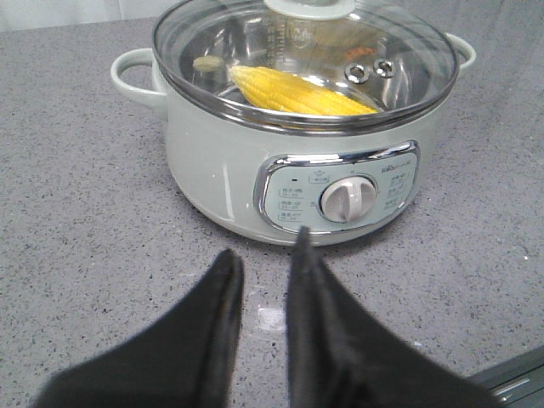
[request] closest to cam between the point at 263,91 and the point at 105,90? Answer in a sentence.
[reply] The point at 263,91 sits closer.
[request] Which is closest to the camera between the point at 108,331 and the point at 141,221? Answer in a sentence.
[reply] The point at 108,331 is closer to the camera.
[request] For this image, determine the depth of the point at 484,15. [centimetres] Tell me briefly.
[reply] Roughly 72cm.
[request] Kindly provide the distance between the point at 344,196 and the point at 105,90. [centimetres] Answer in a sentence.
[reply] That's roughly 37cm.
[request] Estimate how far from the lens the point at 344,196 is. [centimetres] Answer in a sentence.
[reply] I'd estimate 28cm.
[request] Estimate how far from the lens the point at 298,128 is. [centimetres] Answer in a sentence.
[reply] The point at 298,128 sits about 26cm away.
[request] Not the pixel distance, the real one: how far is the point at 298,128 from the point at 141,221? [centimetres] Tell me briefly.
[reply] About 19cm apart.
